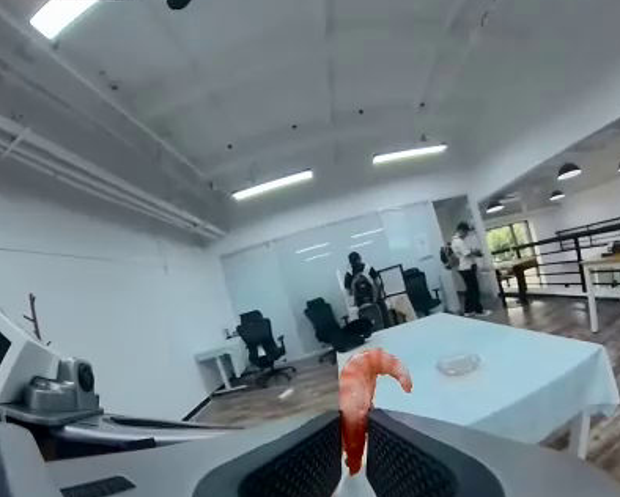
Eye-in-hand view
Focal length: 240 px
Along the camera's viewing axis, the spot at pixel (372,74) is 2.83 meters out.
The distance between the lens and the spot at pixel (359,194) is 4.48 meters.
From the viewpoint of this photo, the spot at pixel (328,386) is 2.48 meters away.
